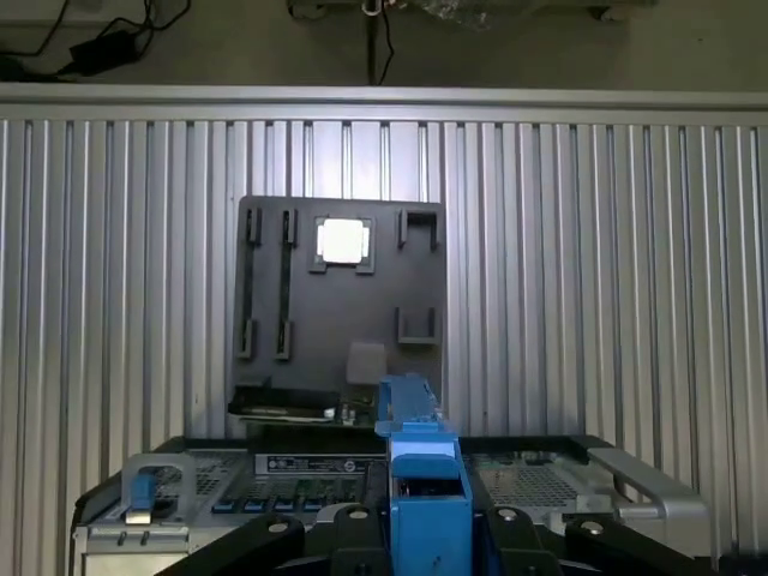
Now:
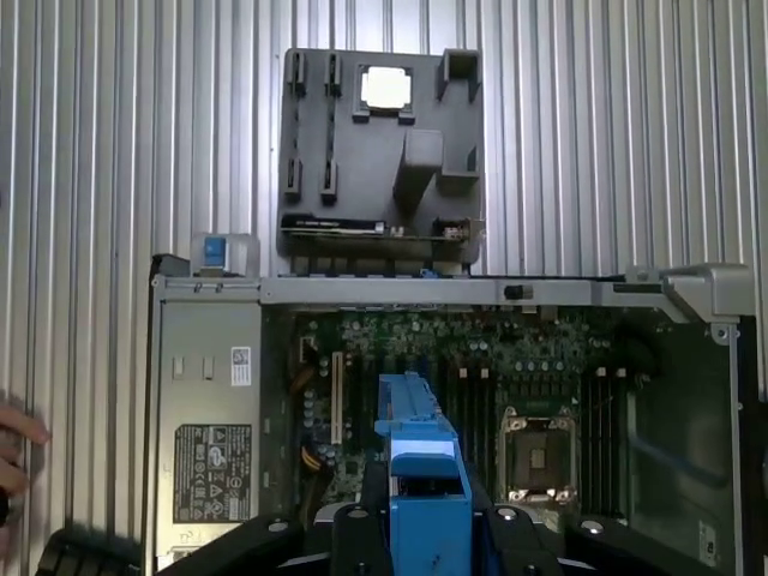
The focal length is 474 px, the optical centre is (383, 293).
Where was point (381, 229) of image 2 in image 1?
[331, 415]
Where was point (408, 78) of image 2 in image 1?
[366, 230]
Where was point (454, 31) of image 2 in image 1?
[416, 170]
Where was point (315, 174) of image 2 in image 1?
[269, 332]
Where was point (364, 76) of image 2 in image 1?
[320, 228]
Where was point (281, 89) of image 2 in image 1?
[235, 236]
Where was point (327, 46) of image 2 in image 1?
[283, 190]
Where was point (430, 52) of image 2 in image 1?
[391, 195]
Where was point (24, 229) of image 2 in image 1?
out of view
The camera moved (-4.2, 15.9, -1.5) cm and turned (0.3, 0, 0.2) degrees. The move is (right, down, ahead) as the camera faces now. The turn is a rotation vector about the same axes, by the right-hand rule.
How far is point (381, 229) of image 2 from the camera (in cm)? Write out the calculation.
Match in image 1: (331, 415)
Lens distortion: small
With the camera's turn undone = (331, 415) rotated by (-0.3, 0, -0.2) degrees = (331, 418)
Disparity in y = 418 − 229 = 189 px
Pixels from centre = 418 − 293 = 125 px
Depth = (focal length × move down − pixels from centre × move ahead) / disparity = (474 × 15.9 − 125 × (-1.5)) / 189 = (7536.6 − (-187.5)) / 189 = 7724.1 / 189 = 40.9 cm
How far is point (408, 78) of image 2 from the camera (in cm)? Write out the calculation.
Match in image 1: (366, 230)
Lens distortion: small
With the camera's turn undone = (366, 230) rotated by (-0.3, 0, -0.2) degrees = (366, 233)
Disparity in y = 233 − 78 = 155 px
Pixels from centre = 233 − 293 = -60 px
Depth = (focal length × move down − pixels from centre × move ahead) / disparity = (474 × 15.9 − (-60) × (-1.5)) / 155 = (7536.6 − 90) / 155 = 7446.6 / 155 = 48.0 cm
